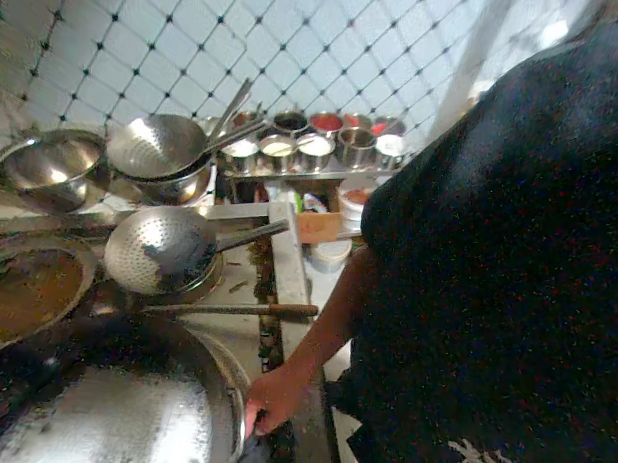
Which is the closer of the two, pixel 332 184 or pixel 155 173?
pixel 155 173

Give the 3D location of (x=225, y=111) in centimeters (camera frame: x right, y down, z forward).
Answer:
(-33.5, -48.3, 112.7)

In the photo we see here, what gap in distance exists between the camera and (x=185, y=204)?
837 mm

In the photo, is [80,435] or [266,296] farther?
[266,296]

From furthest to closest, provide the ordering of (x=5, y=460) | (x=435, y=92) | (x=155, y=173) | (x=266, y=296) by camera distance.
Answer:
(x=435, y=92) → (x=155, y=173) → (x=266, y=296) → (x=5, y=460)

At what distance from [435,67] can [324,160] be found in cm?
56.6

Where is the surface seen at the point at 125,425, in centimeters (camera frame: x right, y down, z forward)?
(-28.8, 30.4, 44.0)

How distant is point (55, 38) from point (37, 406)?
1030mm

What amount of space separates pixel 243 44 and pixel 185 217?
585 mm

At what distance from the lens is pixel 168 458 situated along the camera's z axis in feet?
1.365

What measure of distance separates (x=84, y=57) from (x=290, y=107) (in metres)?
0.692

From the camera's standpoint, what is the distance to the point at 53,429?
430mm

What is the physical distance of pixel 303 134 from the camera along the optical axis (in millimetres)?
1023

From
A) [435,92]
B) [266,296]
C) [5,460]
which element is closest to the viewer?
[5,460]

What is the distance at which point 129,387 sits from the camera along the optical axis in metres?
0.466

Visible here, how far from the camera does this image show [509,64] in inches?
38.17

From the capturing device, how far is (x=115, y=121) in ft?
3.494

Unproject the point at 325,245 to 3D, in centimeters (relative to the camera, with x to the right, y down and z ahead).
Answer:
(8.3, 7.2, 145.1)

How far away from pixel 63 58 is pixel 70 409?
104.6 centimetres

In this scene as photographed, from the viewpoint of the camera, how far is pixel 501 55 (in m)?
0.950

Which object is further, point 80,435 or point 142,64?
point 142,64

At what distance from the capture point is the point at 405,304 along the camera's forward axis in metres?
0.423

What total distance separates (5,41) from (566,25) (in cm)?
172.0
